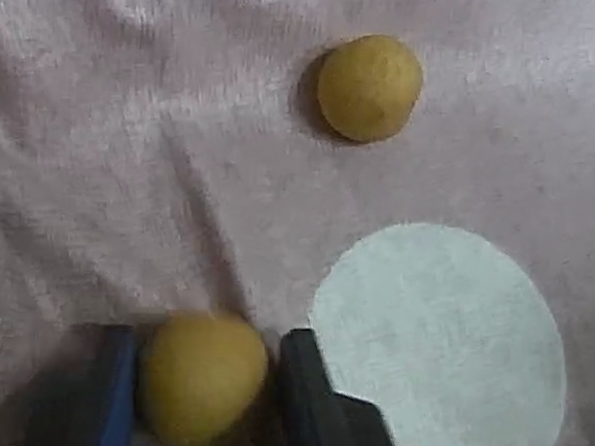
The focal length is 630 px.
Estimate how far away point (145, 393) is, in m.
0.109
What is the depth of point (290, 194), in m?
0.150
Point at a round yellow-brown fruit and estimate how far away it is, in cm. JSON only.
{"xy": [372, 75], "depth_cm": 14.5}
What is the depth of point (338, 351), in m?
0.132
